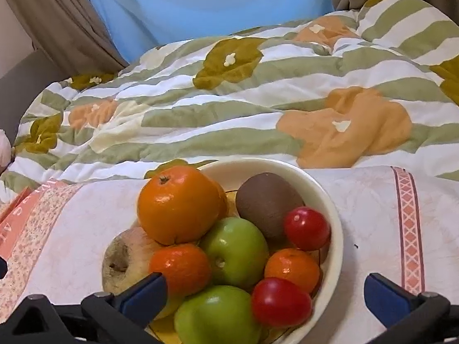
If this photo were cut into a left photo and a right photo, which one, right or left, would the cream bowl at (335, 221) mostly fit into?
=> right
Would the claim 'the small mandarin at (180, 268) sits to the left of the brown kiwi from the camera's view' be a mistake?
=> no
To stack the large orange at (178, 204) on top of the red tomato at (281, 303), which way across the picture must the large orange at (178, 204) be moved, right or left?
=> right
Would the test x > width / 2 evaluate to true for the russet apple?
=> no
To get the russet apple out of the picture by the shortest sideways route, do I slide it left or right?
=> left
The arm nudges the brown kiwi directly toward the large orange at (178, 204). In which image direction does the brown kiwi move, right or left?
=> left
